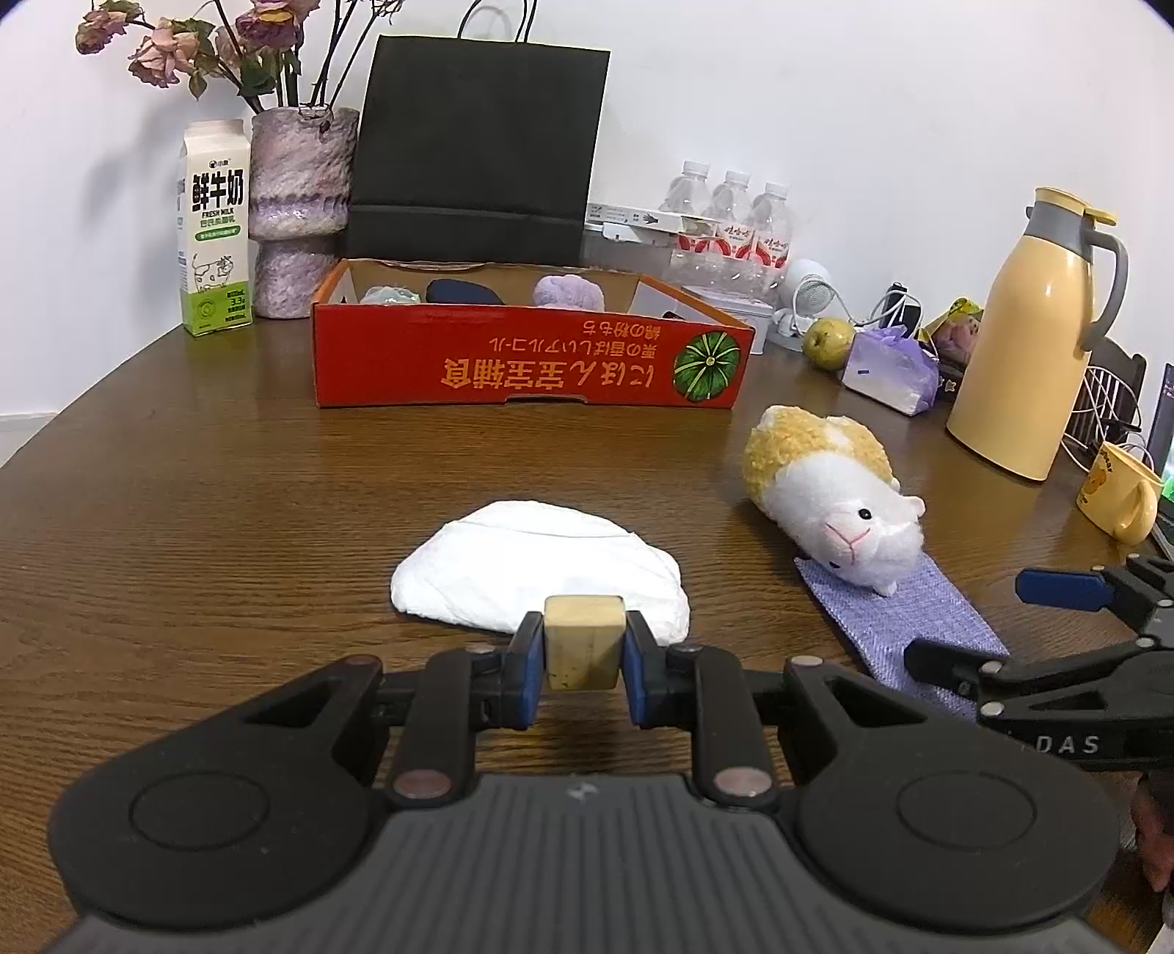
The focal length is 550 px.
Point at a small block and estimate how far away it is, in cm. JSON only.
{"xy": [585, 627], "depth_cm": 13.5}
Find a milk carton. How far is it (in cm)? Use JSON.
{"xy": [213, 157], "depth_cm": 37.6}
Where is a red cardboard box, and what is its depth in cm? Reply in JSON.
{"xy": [658, 346], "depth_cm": 38.9}
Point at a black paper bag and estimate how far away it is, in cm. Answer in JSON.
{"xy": [475, 153], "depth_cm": 48.6}
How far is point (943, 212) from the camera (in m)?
0.715
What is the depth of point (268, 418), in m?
0.315
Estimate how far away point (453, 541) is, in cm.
21.0
